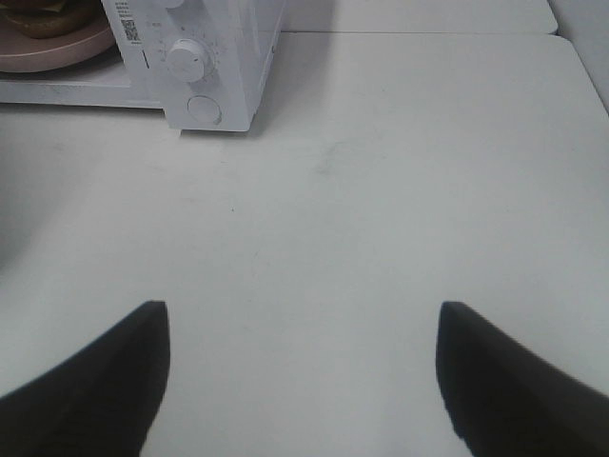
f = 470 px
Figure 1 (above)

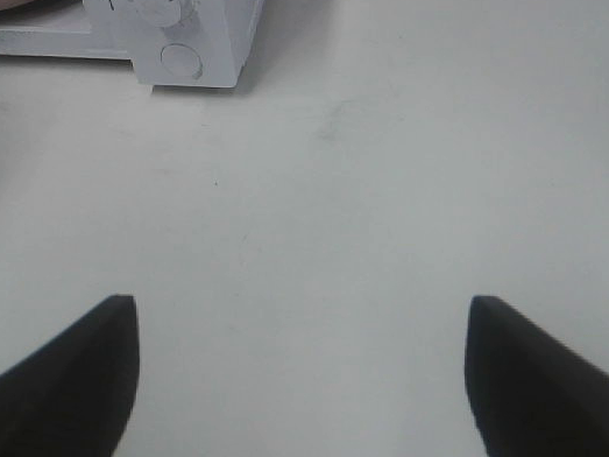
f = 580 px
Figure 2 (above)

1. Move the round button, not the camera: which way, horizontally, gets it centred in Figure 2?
Right.
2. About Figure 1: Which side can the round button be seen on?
Left.
